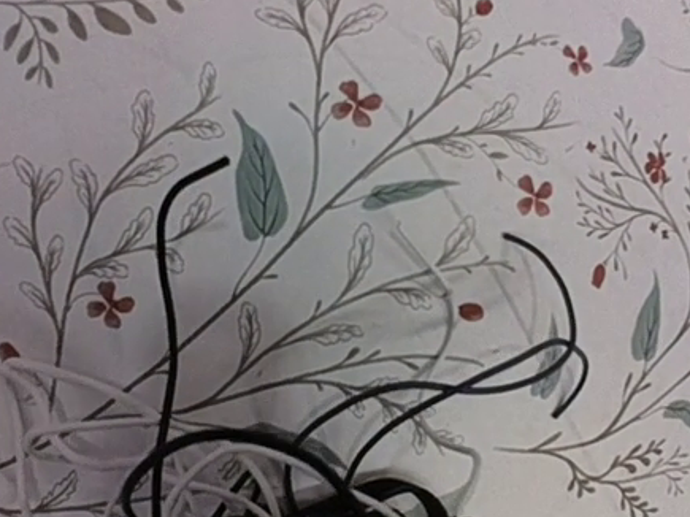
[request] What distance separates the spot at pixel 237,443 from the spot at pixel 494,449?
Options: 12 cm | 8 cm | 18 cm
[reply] 8 cm
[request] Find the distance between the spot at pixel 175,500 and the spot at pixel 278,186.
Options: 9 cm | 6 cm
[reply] 9 cm
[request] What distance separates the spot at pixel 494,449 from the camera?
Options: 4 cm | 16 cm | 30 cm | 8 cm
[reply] 16 cm
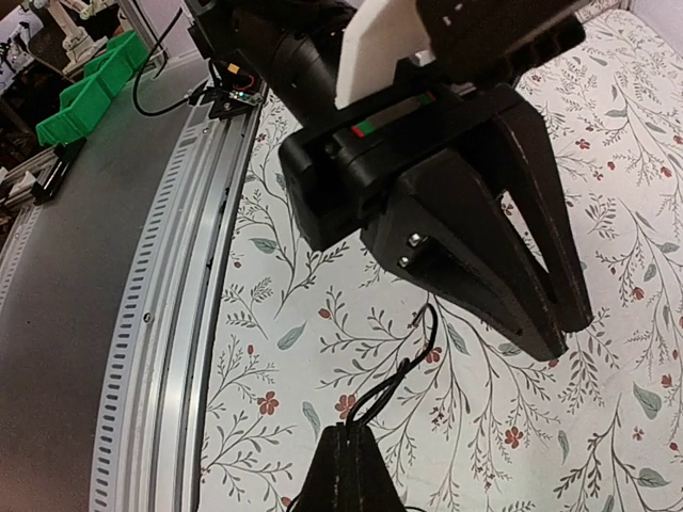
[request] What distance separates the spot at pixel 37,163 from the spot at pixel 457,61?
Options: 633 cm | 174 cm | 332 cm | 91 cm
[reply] 91 cm
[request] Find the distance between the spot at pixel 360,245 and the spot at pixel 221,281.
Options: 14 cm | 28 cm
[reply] 14 cm
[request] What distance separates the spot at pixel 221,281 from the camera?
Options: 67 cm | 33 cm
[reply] 33 cm
